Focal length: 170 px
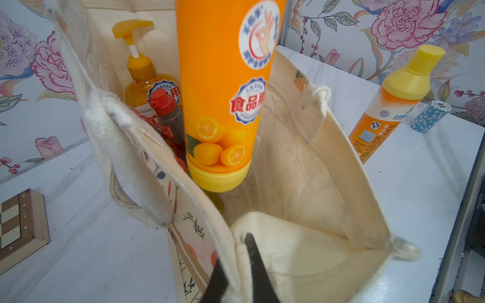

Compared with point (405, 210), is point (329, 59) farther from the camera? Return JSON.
{"answer": true}
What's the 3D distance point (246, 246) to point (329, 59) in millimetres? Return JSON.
{"answer_mm": 819}
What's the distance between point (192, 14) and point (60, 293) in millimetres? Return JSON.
{"answer_mm": 432}
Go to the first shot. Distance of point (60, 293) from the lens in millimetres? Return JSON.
{"answer_mm": 272}
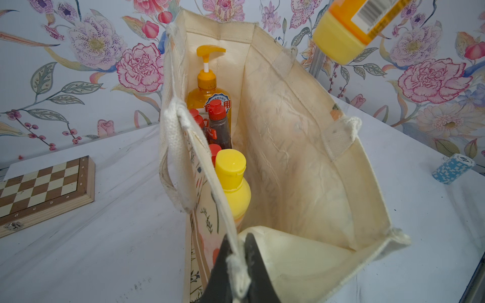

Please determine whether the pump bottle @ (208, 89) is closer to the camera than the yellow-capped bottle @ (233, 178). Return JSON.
{"answer": false}
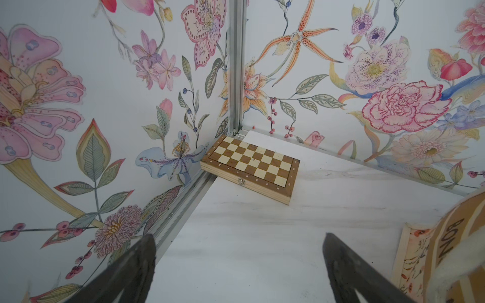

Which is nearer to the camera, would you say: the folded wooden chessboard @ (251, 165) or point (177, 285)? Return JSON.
{"answer": "point (177, 285)"}
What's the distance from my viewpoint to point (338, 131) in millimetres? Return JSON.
{"answer_mm": 513}
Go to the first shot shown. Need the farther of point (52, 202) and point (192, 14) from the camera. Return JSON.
{"answer": "point (52, 202)"}
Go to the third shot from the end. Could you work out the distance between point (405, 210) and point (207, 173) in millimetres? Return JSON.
{"answer_mm": 411}
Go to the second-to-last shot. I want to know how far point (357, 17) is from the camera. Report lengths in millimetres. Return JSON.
{"answer_mm": 140}
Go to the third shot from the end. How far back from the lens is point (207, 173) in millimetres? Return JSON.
{"answer_mm": 119}
